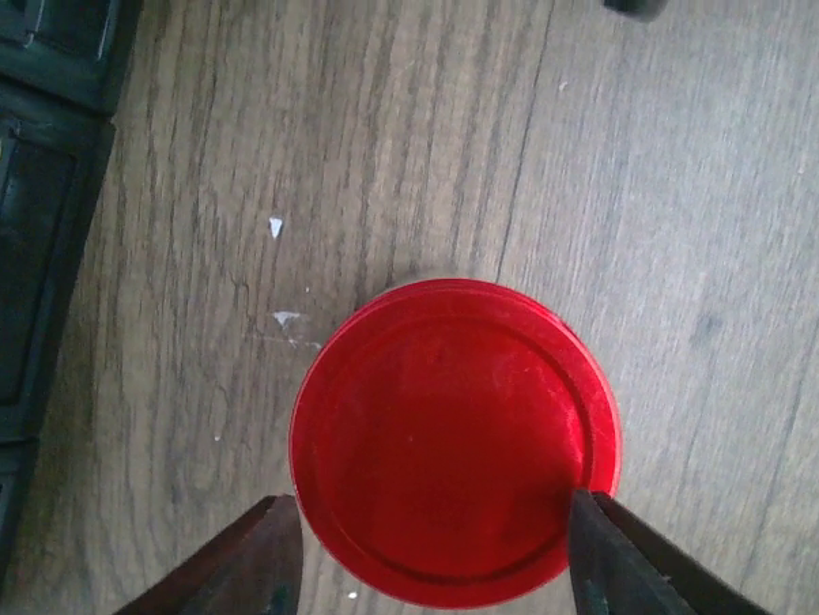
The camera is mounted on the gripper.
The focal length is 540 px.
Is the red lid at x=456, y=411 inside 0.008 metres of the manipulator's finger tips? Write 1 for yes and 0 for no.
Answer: 0
